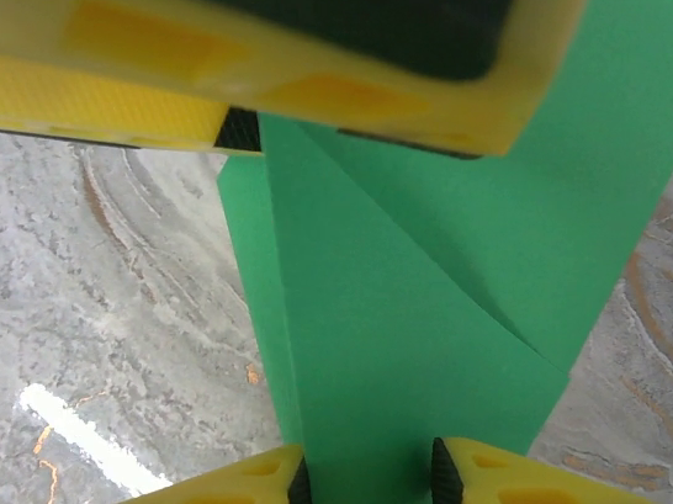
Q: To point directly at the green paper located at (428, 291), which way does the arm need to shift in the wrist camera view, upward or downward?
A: up
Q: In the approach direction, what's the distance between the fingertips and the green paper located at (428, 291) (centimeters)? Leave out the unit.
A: 2.0
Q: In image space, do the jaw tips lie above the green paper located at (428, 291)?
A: no
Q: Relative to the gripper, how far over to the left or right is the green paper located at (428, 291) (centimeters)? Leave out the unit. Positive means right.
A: +1.1
